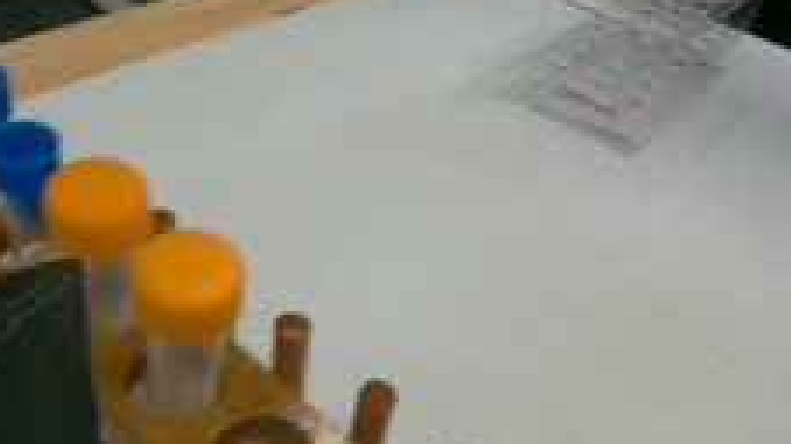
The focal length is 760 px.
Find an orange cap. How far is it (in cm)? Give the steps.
Pixel: (99, 215)
Opposite edges: (47, 209), (148, 209)
Size in the image = 148 − 47 = 101 px
True size ≈ 2.0 cm
Distance from the camera = focal length × true size ÷ size in the image = 760 × 2.0 ÷ 101 = 15.0 cm
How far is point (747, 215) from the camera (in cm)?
40.7
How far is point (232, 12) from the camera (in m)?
0.547
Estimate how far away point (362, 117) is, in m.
0.429
